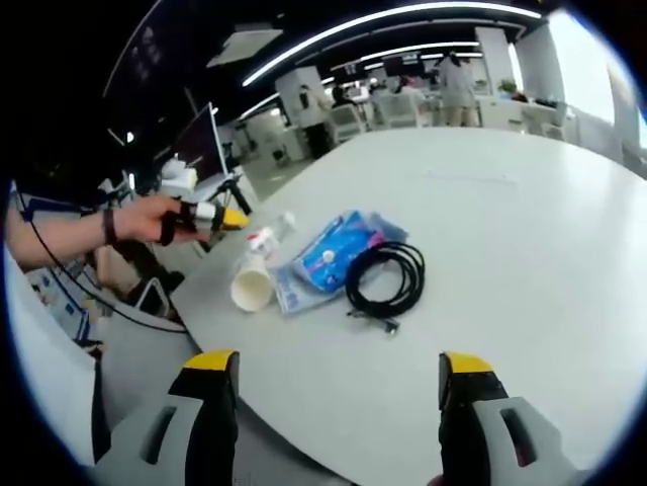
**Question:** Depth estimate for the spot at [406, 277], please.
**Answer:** I'd say 11 inches.

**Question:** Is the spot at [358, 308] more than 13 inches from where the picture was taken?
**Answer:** No

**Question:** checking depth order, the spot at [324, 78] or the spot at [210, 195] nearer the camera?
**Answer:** The spot at [210, 195] is closest.

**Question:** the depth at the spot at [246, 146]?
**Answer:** 158 inches from the camera.

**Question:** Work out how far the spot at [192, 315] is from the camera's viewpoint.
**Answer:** Maybe 14 inches.

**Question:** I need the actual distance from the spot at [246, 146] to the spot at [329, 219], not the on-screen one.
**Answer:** That's roughly 182 inches.

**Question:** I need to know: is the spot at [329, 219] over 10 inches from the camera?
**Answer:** Yes

